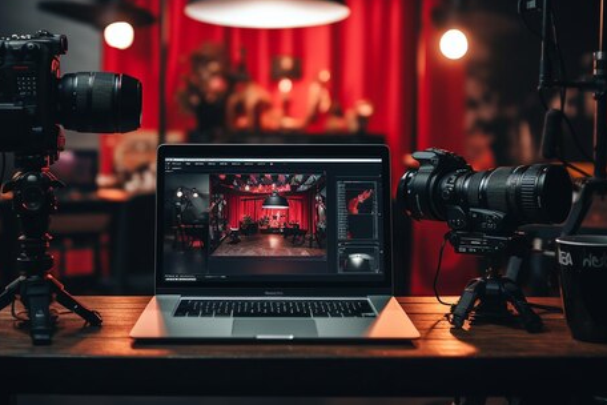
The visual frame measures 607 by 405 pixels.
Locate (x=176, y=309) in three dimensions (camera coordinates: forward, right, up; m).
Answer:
(1.09, -0.20, -0.17)

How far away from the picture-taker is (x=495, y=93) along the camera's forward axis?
440 centimetres

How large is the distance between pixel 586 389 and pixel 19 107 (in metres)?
0.92

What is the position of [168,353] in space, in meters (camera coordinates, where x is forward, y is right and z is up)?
(0.93, -0.19, -0.21)

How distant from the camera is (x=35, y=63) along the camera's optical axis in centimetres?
104

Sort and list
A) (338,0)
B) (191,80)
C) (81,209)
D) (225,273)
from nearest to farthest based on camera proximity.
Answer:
(225,273), (338,0), (81,209), (191,80)

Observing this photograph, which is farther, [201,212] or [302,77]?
[302,77]

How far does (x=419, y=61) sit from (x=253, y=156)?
2.73 metres

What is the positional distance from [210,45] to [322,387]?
325 centimetres

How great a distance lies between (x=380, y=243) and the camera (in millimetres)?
1177

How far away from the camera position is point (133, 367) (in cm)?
92

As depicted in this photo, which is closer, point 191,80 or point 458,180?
point 458,180

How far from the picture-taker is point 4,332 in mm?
1035

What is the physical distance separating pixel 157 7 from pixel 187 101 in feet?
2.53

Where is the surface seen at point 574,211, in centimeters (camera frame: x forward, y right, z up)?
(126, 49, -2)

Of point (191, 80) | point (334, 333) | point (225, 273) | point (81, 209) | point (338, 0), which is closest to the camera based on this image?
point (334, 333)

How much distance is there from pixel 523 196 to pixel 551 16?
0.35 metres

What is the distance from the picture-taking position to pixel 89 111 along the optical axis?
107cm

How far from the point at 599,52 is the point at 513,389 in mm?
585

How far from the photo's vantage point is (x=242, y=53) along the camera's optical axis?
3.85 meters

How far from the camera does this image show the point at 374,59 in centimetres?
435

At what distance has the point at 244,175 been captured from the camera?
1198 millimetres

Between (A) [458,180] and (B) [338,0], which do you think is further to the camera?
(B) [338,0]
